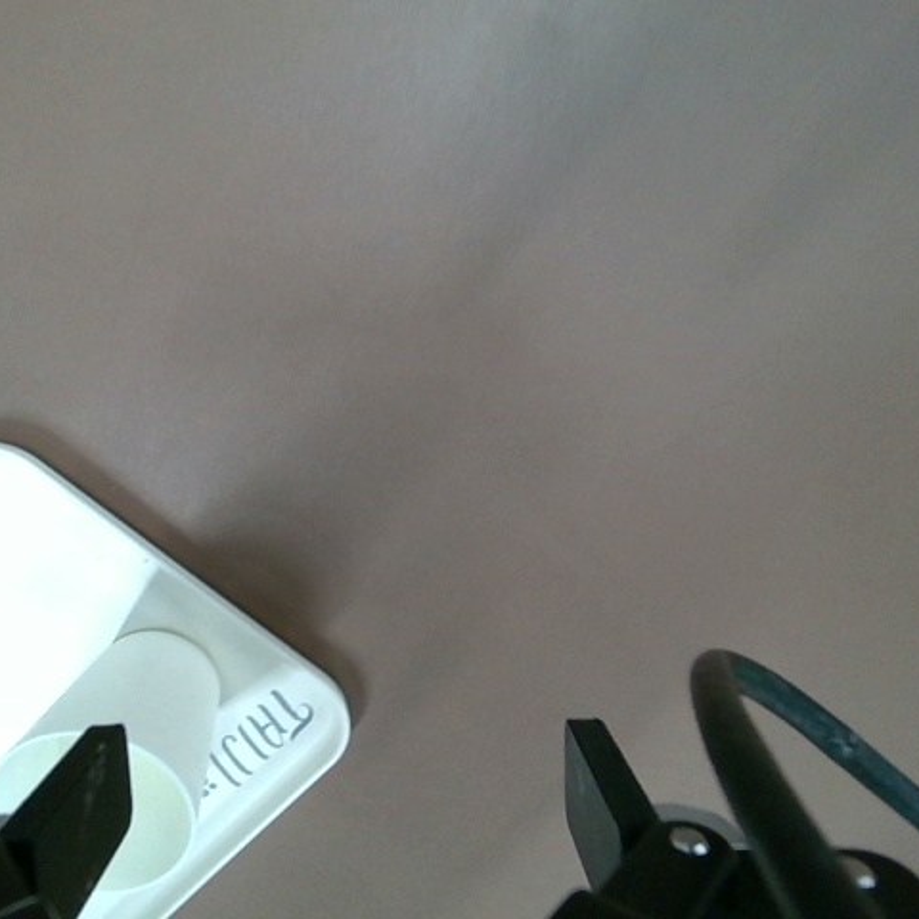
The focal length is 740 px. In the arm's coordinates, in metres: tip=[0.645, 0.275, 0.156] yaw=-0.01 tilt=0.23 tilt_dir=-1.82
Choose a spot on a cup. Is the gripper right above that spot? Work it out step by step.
Cup: at (154, 684)
Where the gripper would land: (384, 483)
Offset right in the picture ≈ -0.091 m
Offset up in the picture ≈ -0.071 m
Picture right, in the arm's axes = (cos(yaw), sin(yaw)) = (cos(-0.01), sin(-0.01)) = (1.000, -0.010)
Picture up, in the arm's axes = (-sin(yaw), cos(yaw)) = (0.010, 1.000)
Move = offset right * picture right + offset up * picture up = -0.091 * (1.000, -0.010) + (-0.071) * (0.010, 1.000) = (-0.092, -0.070) m
New position = tip + move = (0.645, 0.275) + (-0.092, -0.070) = (0.553, 0.205) m
Distance to move = sqrt((-0.092)^2 + (-0.070)^2) = 0.116 m
Lined up (within 0.02 m)? 0.116 >= 0.02, so no
